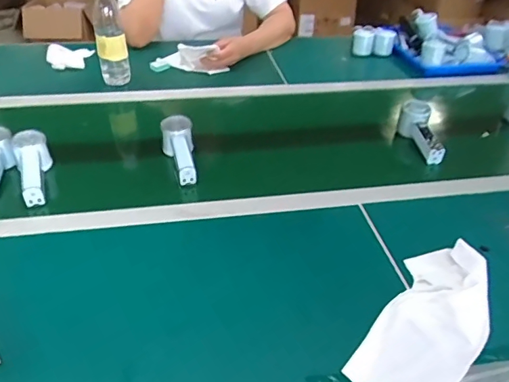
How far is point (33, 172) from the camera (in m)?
0.733
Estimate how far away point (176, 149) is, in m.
0.782
